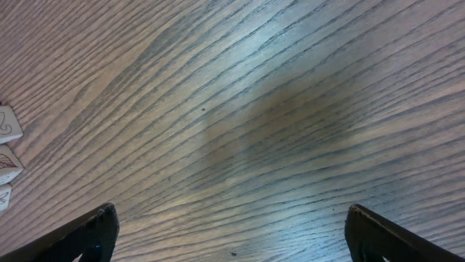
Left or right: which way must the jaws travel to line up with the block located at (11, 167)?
Left.
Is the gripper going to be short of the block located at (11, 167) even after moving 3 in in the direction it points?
Yes.
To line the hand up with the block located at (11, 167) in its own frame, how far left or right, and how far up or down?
8.5 in left, then 2.3 in down.
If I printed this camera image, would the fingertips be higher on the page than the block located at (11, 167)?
No.
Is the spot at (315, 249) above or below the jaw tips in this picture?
Below.
